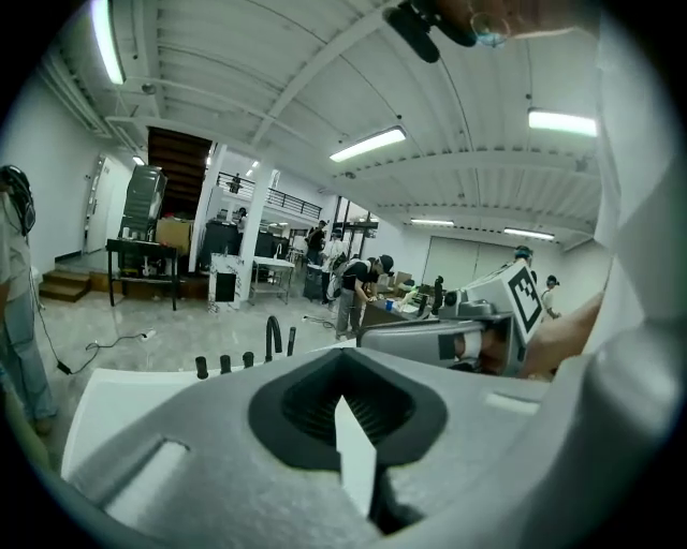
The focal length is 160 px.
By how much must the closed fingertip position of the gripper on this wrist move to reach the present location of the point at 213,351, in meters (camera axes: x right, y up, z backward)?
(-1.298, -0.744, -1.137)

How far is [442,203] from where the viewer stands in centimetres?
325.4

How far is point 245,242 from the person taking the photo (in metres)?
2.44

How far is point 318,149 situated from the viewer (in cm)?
235.7

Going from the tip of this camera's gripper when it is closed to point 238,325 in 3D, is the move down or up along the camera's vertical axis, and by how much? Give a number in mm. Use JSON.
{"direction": "down", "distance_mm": 655}

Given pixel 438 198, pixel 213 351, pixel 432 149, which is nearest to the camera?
pixel 213 351

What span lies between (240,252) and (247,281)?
0.52 meters

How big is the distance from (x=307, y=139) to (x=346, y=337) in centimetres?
304.2

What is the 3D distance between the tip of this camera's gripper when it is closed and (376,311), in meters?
1.39

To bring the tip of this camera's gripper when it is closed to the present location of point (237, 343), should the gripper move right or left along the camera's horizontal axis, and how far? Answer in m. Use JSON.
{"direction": "left", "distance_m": 1.164}

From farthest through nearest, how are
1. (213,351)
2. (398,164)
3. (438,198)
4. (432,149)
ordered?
1. (438,198)
2. (398,164)
3. (432,149)
4. (213,351)

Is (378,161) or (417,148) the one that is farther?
(378,161)

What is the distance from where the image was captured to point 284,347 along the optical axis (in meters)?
1.68

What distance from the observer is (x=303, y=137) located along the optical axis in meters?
1.93

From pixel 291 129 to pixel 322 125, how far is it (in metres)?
0.43

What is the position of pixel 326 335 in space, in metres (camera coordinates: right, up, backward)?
(-0.240, -0.936, -2.250)

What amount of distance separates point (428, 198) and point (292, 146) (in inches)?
119.70

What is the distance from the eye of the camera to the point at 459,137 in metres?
1.36

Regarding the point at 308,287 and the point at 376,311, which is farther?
the point at 308,287

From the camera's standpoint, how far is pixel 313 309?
10.085 ft

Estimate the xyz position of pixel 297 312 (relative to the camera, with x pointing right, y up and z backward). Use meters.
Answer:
(-0.799, -0.733, -2.733)

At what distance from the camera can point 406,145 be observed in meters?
1.84

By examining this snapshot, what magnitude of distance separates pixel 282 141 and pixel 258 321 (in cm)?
293.1

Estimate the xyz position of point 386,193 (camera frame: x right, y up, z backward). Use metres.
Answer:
(1.054, 1.878, -3.613)

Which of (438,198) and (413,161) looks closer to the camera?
(413,161)

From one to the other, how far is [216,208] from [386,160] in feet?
12.59

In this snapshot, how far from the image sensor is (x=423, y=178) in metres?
2.56
